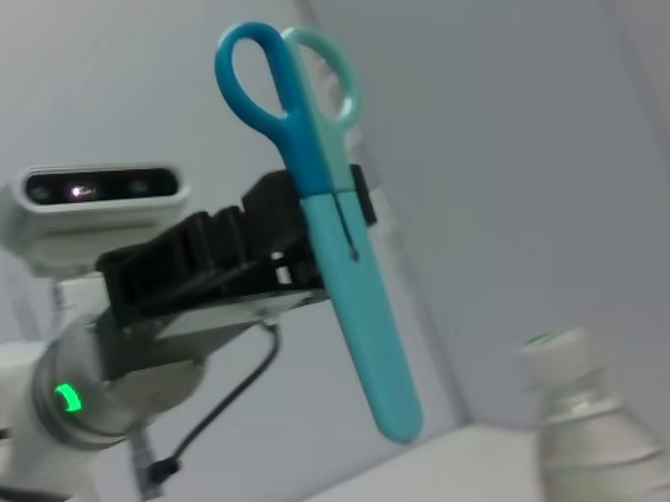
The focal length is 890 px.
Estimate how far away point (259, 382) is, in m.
0.927
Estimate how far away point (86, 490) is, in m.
0.858
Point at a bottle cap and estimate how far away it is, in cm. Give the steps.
Location: (558, 359)
Edges: (528, 370), (591, 343)
Span in the image = √((591 - 528)² + (370 - 343)²) = 69 px
Real span ≈ 3.0 cm
Distance = focal length × real span / span in the image = 890 × 3.0 / 69 = 38.7 cm
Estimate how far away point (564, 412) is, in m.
0.397
